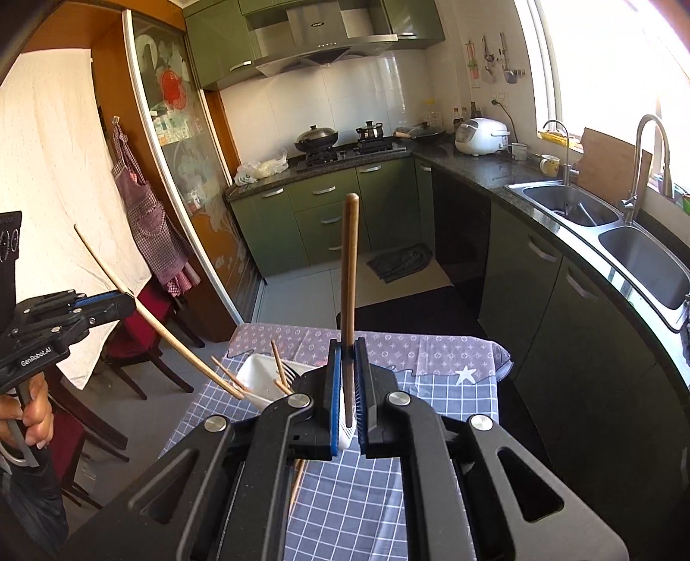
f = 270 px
What's the distance from my viewpoint to the surface at (x=293, y=71) (centimetres)? Say it as you would aloud.

One hundred fifty-four centimetres.

Let me know the depth of the surface at (x=172, y=237). Give it in centimetres. Say it as you would aloud.

One hundred thirteen centimetres.

What's the range from the camera to the surface at (x=239, y=356) (centimetres)? Say it as you would aloud.

Fifty-eight centimetres.

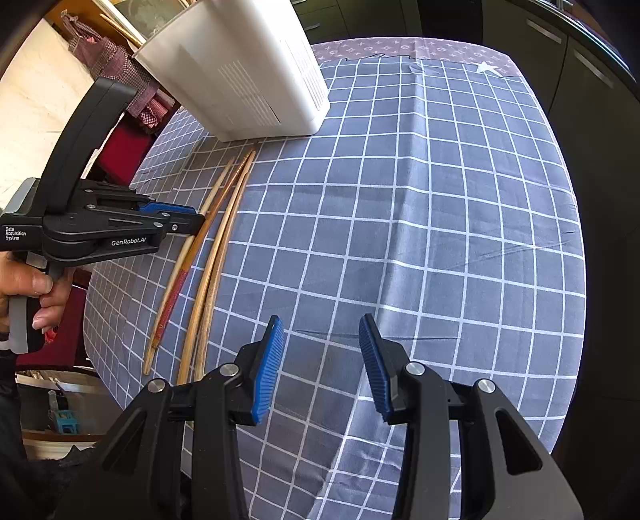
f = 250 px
What's the distance from my viewpoint to the surface at (x=253, y=333) (centimetres)? Say it as you would aloud.

Sixteen centimetres.

Let me know the depth of the surface at (x=184, y=371). Give it in centimetres. Say it as you would aloud.

Seventeen centimetres.

What's the range from the camera to the surface at (x=295, y=215) (centimetres)? Say it as you would aloud.

Eighteen centimetres.

